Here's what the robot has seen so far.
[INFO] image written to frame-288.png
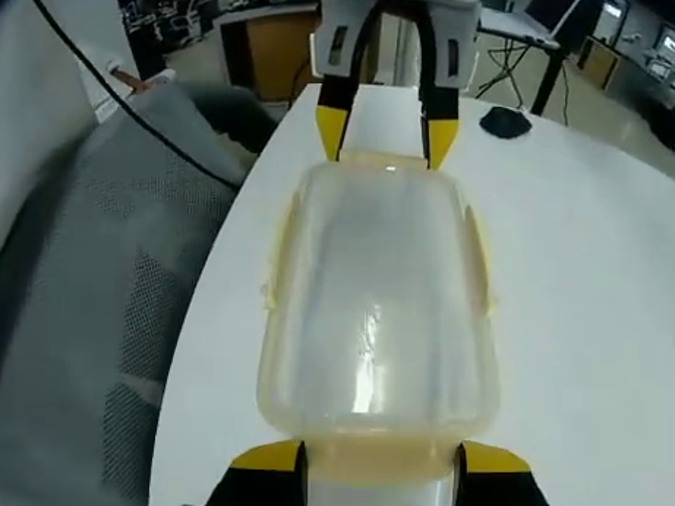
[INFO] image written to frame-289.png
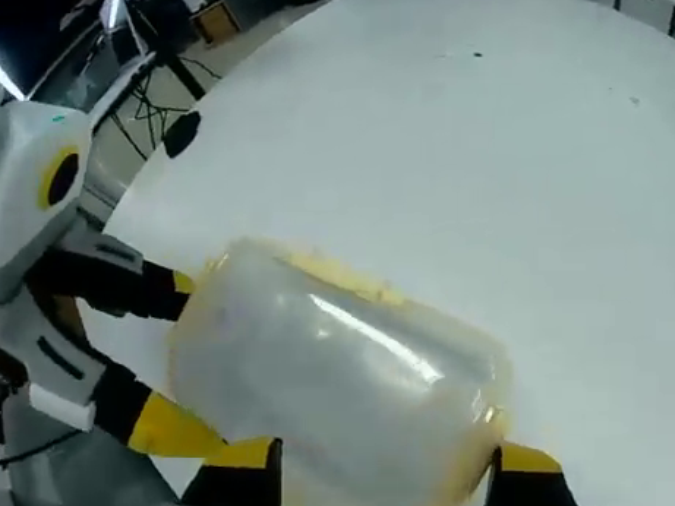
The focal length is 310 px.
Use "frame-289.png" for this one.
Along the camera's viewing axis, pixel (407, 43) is 36cm out.
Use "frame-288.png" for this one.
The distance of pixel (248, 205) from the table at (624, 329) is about 46cm.
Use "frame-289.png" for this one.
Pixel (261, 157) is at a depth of 34cm.
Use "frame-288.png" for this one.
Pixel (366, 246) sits 22cm from the camera.
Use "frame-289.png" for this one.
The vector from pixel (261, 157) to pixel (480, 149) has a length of 23cm.
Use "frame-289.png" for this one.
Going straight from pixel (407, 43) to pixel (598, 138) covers 29cm.
